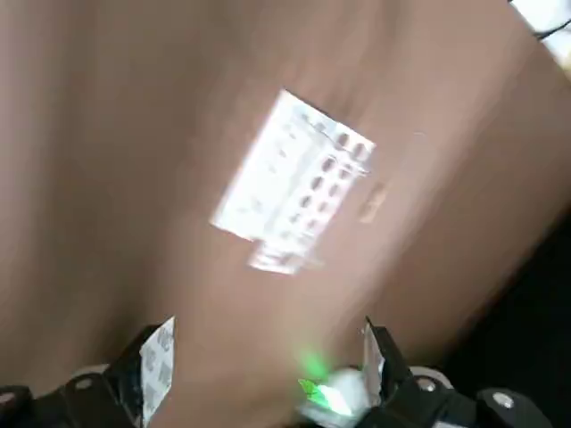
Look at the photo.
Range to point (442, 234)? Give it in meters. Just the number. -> 0.951
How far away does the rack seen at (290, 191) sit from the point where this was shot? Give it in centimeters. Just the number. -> 58.1
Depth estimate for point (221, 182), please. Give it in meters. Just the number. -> 0.504
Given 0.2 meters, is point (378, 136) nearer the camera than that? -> no
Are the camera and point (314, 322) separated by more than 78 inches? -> no
